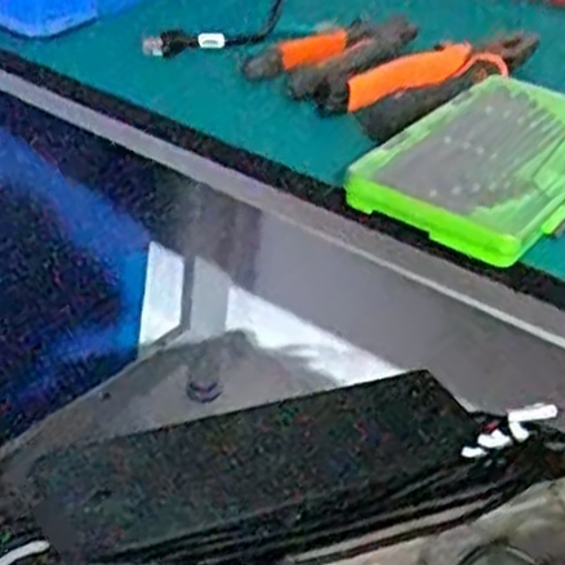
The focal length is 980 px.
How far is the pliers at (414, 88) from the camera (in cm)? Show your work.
Edge pixels: (319, 109), (538, 42)
Real span across the line of sight ≈ 15.1 cm
Span in pixels = √((538 - 319)² + (109 - 42)²) = 229 px
Distance = focal length × real span / span in pixels = 980 × 15.1 / 229 = 64.6 cm
